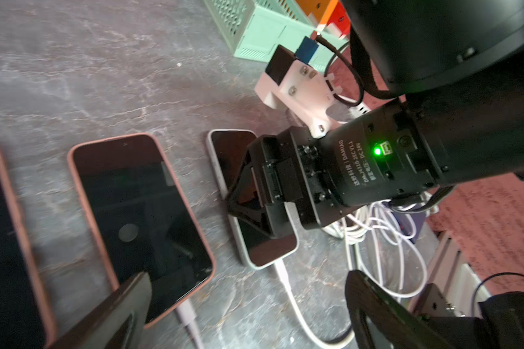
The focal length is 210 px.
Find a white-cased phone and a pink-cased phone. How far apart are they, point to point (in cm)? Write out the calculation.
White-cased phone: pixel (270, 252), depth ≈ 22.4 cm
Pink-cased phone: pixel (142, 218), depth ≈ 17.8 cm
Gap in the image plane ≈ 12.6 cm
Depth gap = 22.4 − 17.8 = 4.6 cm
Total distance = √(gap in the image plane² + depth gap²) = √(12.6² + 4.6²) = 13.4 cm
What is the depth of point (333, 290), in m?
0.25
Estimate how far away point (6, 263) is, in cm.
12.7
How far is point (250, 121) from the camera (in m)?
0.33
